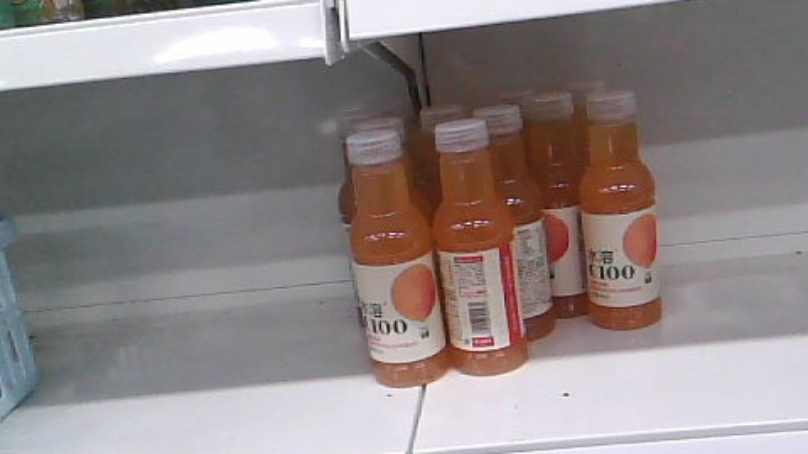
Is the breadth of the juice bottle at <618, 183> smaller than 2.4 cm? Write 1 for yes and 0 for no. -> 0
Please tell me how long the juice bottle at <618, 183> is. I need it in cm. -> It's 19.8 cm long.
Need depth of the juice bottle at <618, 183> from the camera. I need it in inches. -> Estimated at 27.0 in.
